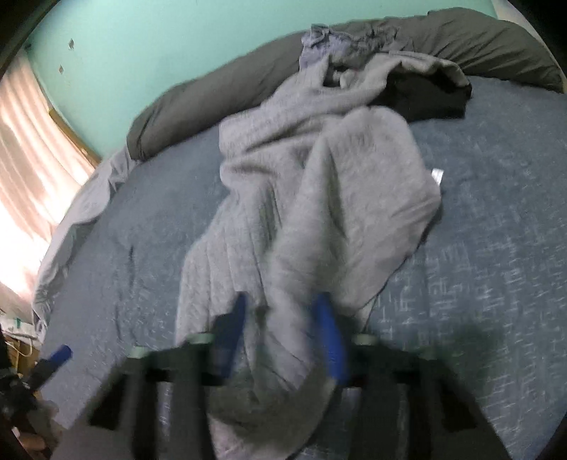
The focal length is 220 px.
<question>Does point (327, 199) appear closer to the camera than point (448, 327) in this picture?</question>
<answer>no</answer>
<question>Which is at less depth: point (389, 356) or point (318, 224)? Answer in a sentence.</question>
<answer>The nearer one is point (389, 356).</answer>
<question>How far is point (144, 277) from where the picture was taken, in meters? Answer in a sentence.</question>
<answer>The depth is 0.264 meters.</answer>
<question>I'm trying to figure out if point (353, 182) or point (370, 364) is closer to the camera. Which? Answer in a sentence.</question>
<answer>Point (370, 364) is nearer the lens.</answer>
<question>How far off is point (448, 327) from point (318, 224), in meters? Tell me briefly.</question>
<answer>Estimated: 0.117 meters.</answer>
